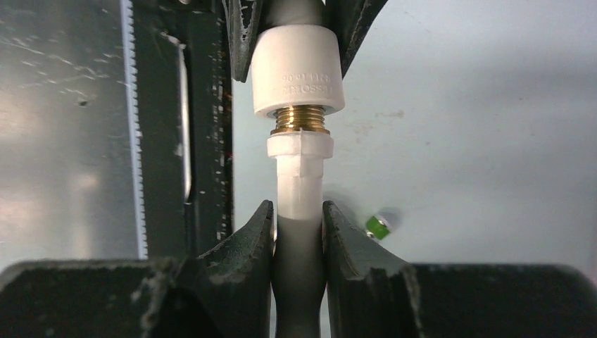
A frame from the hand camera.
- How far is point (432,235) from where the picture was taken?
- 21.3 in.
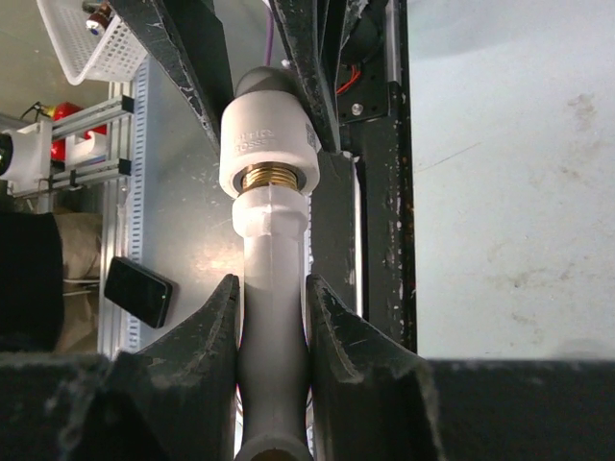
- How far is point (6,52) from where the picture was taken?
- 64.8 in.
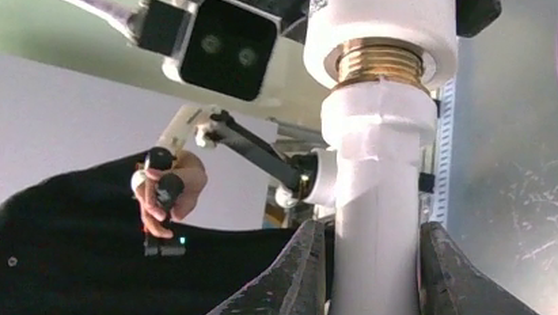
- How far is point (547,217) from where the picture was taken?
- 23.7 in.
